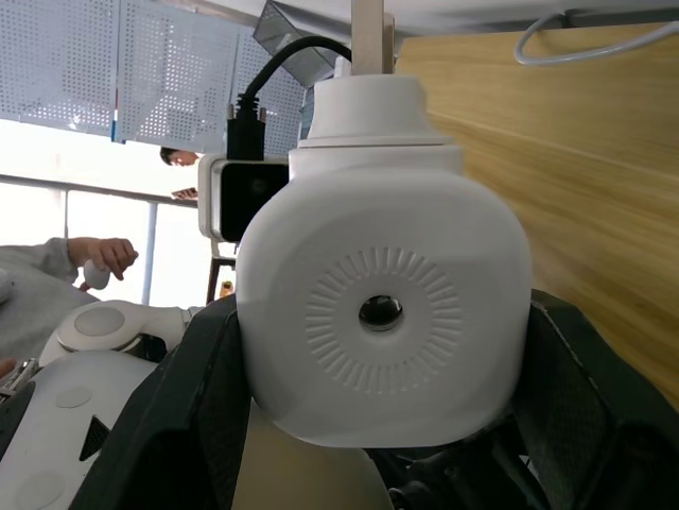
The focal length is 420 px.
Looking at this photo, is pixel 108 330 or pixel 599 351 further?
pixel 108 330

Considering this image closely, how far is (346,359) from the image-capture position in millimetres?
80

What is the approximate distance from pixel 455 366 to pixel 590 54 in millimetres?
360

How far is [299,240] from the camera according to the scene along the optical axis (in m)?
0.07

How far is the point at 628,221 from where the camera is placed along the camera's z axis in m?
0.29

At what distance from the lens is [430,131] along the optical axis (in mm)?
83

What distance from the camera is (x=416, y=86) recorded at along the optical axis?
0.265ft

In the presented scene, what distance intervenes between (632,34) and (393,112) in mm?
337

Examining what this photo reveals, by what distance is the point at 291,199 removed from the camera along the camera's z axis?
7.4cm

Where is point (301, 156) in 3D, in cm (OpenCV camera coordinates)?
(-0.7, -2.0, 8.3)

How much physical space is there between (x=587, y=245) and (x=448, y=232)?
306mm

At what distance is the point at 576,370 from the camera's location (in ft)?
0.21

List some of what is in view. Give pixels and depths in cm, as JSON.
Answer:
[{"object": "heater", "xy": [381, 309], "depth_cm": 8.2}, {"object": "person", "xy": [65, 271], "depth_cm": 95.5}]

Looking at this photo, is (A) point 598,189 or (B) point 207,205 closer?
(B) point 207,205

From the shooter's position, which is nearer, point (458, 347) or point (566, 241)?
point (458, 347)

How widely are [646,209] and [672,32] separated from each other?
0.12m

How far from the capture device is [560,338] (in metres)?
0.07

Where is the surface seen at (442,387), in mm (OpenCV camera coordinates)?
(20, 25, 81)
